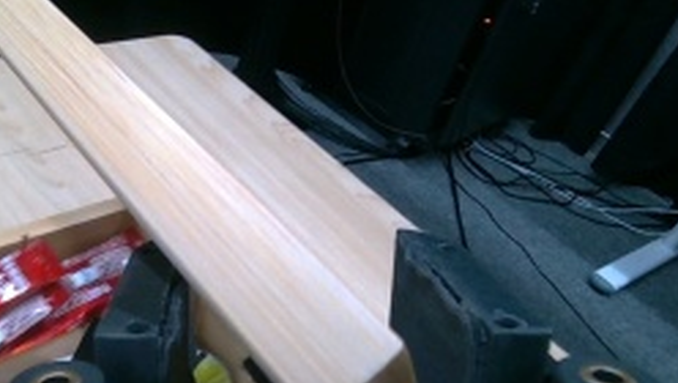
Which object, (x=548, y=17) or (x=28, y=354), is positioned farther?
(x=548, y=17)

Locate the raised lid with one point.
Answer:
(211, 206)

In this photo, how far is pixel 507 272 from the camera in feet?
5.27

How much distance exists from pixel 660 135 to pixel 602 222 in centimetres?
34.6

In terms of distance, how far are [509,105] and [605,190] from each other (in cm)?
40.8

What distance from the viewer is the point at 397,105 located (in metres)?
1.78

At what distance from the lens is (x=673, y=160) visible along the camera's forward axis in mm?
2055

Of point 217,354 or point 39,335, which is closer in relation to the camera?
point 39,335

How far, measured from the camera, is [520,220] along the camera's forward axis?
1813mm

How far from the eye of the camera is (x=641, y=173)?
2101mm

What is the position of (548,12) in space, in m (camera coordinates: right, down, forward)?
(0.561, -0.487, 1.781)

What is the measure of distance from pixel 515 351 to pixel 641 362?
5.276 feet

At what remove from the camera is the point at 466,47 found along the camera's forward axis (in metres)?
1.65

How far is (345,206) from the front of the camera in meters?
0.52

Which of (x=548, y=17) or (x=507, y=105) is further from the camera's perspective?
(x=507, y=105)

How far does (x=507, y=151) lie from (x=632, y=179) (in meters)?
0.40

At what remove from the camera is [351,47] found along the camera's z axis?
5.707 feet

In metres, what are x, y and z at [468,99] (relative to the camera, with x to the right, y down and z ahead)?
(0.352, -0.252, 1.762)
